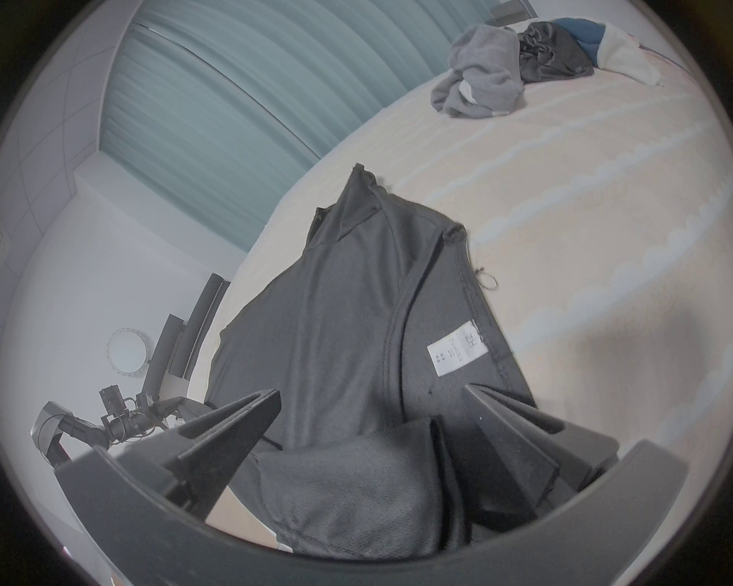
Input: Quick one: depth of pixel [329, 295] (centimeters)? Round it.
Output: 22 cm.
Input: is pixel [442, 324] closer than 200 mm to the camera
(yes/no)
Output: Yes.
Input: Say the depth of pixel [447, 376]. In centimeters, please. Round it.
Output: 10 cm.
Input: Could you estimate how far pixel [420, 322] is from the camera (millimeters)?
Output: 131 mm.
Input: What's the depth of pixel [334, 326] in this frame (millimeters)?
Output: 186 mm.
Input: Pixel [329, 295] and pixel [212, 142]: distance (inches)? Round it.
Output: 75 in.
